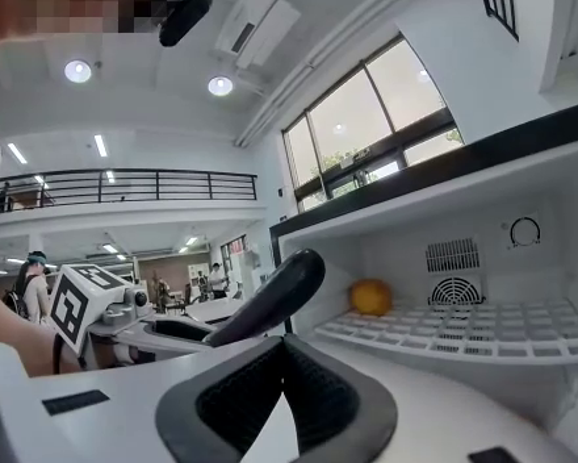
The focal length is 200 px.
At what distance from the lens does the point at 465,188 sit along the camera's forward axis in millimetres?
114

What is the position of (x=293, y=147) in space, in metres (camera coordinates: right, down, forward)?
(0.115, -2.012, 4.590)

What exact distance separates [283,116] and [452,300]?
4970mm

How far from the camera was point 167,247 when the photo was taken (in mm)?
4808

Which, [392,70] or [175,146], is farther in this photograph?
[175,146]

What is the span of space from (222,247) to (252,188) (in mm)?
1920

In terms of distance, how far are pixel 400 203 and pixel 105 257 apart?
5.878 m

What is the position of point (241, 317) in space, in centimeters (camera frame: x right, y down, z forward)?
(-4.3, 7.8, 16.8)

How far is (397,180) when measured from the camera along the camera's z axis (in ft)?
0.497

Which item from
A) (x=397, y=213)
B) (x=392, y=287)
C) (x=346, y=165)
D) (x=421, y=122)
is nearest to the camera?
(x=397, y=213)

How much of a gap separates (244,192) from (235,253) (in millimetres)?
1704

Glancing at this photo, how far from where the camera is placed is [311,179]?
4100 mm

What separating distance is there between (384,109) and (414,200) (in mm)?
3690

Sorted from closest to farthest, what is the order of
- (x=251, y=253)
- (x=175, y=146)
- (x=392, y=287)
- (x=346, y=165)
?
(x=392, y=287) < (x=346, y=165) < (x=175, y=146) < (x=251, y=253)

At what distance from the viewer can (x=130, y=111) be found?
3187mm

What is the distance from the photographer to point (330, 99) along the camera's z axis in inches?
144.36

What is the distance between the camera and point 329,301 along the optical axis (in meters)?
0.335

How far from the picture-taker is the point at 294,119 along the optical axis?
14.645 feet

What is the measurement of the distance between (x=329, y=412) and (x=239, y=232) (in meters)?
5.809

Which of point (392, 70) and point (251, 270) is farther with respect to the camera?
point (251, 270)

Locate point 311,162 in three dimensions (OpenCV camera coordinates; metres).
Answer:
(0.498, -1.491, 4.157)

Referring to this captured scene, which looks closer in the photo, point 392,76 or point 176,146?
point 392,76

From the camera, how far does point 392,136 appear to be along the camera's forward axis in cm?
281.4
